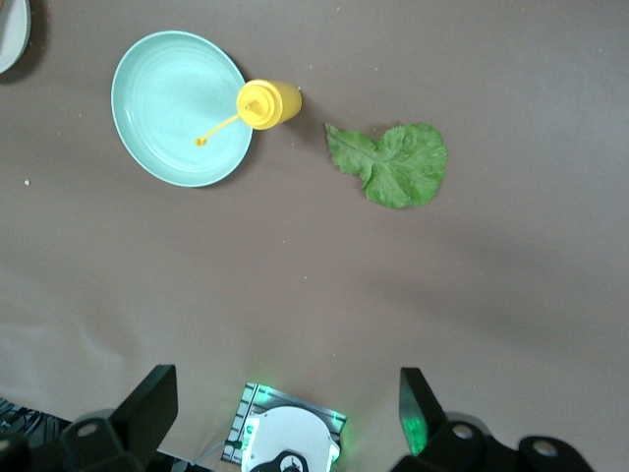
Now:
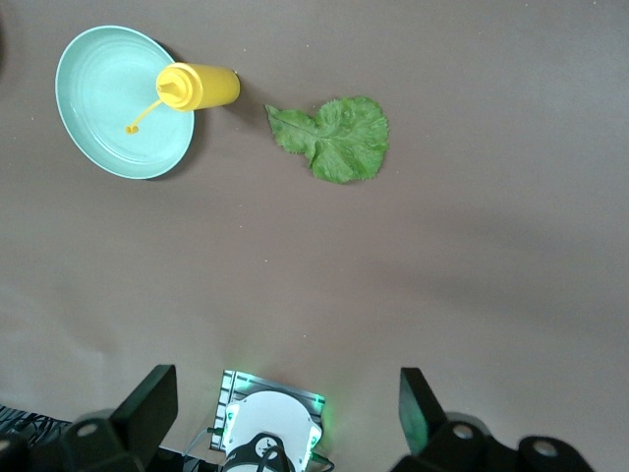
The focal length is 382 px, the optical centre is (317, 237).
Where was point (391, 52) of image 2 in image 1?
[460, 84]
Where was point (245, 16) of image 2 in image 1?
[316, 34]
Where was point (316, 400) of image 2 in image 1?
[335, 418]
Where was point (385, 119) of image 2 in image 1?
[445, 148]
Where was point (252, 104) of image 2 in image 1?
[310, 121]
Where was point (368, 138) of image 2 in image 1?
[425, 165]
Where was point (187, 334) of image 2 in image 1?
[213, 344]
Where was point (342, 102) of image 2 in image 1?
[405, 128]
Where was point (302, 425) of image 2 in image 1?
[322, 443]
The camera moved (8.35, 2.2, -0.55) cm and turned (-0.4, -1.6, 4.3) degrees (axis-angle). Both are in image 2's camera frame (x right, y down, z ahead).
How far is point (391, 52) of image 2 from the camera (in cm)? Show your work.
In image 1: (460, 84)
Lens distortion: small
Corrected for the turn = (460, 84) rotated by (0.4, 1.6, -4.3) degrees = (461, 68)
Disparity in x = 461 - 391 = 70 px
Pixels from centre = 461 - 317 = 144 px
Depth = (focal length × move right - pixels from centre × move ahead) / disparity = (382 × 8.35 - 144 × (-0.55)) / 70 = (3189.7 - (-79.2)) / 70 = 3268.9 / 70 = 46.7 cm
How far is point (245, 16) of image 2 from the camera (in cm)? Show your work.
In image 1: (316, 34)
Lens distortion: small
Corrected for the turn = (316, 34) rotated by (0.4, 1.6, -4.3) degrees = (311, 31)
Disparity in x = 311 - 245 = 66 px
Pixels from centre = 311 - 317 = -6 px
Depth = (focal length × move right - pixels from centre × move ahead) / disparity = (382 × 8.35 - (-6) × (-0.55)) / 66 = (3189.7 - 3.3) / 66 = 3186.4 / 66 = 48.3 cm
